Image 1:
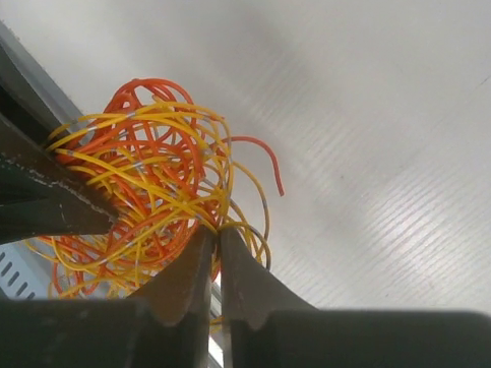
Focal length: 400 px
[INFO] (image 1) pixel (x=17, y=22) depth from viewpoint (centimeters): 32
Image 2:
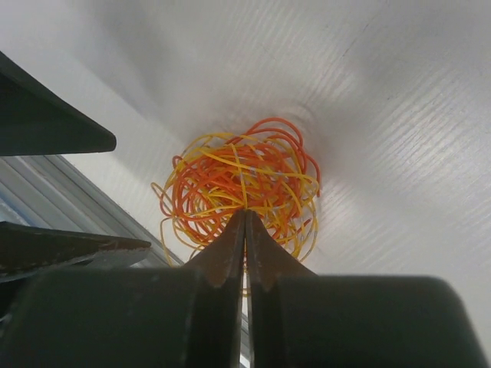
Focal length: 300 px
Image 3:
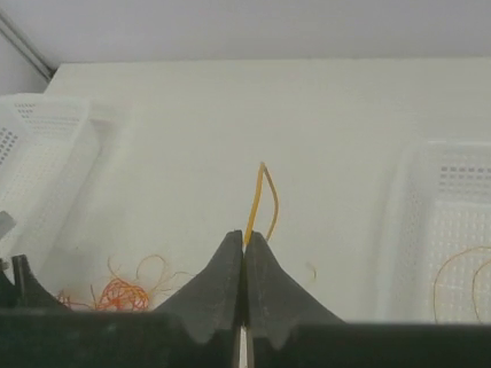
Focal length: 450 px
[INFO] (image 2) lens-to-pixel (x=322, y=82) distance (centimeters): 17
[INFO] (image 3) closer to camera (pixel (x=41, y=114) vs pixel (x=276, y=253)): pixel (x=276, y=253)
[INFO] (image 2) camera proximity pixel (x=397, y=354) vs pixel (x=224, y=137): pixel (x=397, y=354)
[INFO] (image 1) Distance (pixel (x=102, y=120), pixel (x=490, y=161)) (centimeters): 23
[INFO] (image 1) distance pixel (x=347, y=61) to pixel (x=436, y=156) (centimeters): 8
